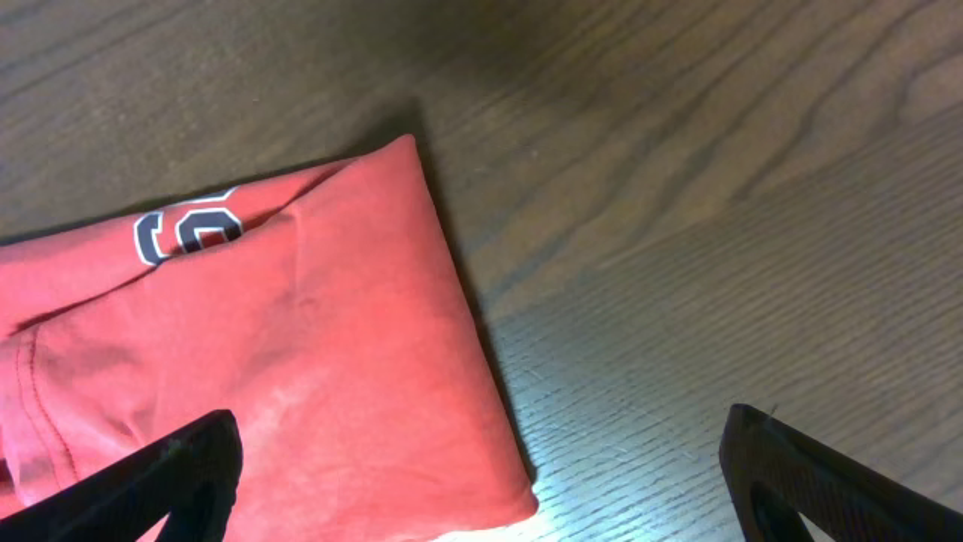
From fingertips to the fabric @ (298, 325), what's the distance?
12.6 centimeters

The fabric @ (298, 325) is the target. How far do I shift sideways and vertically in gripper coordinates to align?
7.3 centimeters to the left; 3.2 centimeters down

